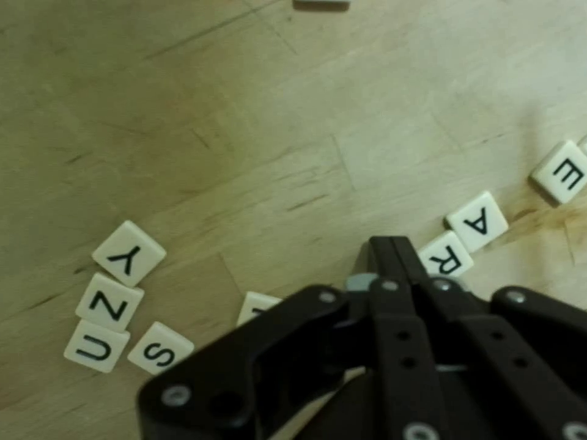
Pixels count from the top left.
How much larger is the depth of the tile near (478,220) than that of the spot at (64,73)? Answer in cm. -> 2.7 centimetres
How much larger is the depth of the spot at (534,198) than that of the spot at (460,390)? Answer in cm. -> 8.7 centimetres
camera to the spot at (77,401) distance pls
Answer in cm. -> 18.4 centimetres
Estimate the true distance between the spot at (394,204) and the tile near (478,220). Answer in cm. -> 3.4 centimetres
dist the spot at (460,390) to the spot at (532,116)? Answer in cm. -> 12.0 centimetres
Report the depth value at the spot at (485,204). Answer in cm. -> 17.1 centimetres
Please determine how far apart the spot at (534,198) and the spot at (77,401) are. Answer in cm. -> 20.1 centimetres
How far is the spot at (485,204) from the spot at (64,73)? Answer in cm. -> 15.5 centimetres
